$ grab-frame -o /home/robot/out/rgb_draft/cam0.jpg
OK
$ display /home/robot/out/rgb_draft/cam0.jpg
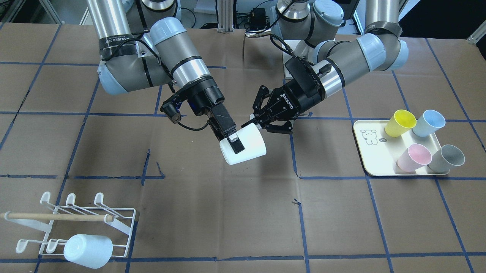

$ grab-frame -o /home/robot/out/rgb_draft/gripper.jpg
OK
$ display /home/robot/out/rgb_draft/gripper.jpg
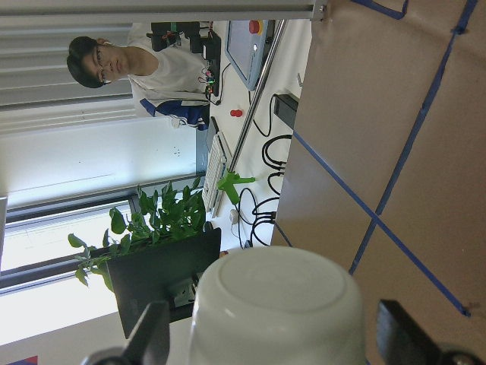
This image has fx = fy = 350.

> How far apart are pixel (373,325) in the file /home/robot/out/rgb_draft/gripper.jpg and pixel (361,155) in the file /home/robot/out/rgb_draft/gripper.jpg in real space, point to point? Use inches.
around 10.6 inches
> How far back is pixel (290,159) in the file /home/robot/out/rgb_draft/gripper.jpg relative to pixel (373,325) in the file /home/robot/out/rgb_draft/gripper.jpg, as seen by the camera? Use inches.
around 5.5 inches
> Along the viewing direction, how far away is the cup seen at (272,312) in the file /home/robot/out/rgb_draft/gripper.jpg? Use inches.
around 4.0 inches
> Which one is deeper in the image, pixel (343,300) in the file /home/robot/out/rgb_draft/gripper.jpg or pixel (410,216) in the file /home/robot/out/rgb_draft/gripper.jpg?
pixel (410,216) in the file /home/robot/out/rgb_draft/gripper.jpg
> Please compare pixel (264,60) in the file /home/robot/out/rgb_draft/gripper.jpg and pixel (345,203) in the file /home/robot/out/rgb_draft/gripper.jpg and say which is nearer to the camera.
pixel (345,203) in the file /home/robot/out/rgb_draft/gripper.jpg
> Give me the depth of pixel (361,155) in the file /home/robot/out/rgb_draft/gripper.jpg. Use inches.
around 19.8 inches
